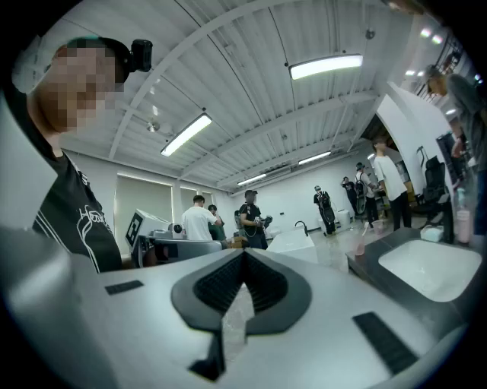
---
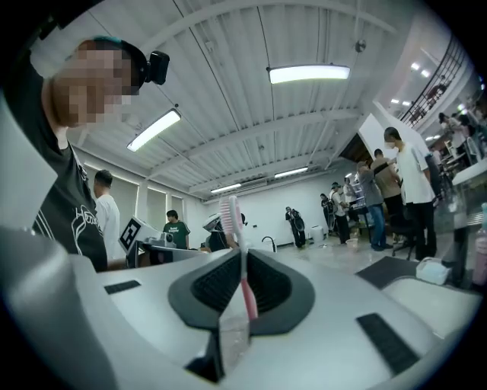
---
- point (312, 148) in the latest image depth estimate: 10.1 ft
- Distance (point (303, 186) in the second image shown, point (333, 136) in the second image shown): 7.1 ft
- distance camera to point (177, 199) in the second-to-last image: 10.0 ft
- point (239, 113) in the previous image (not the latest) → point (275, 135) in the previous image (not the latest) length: 3.8 ft
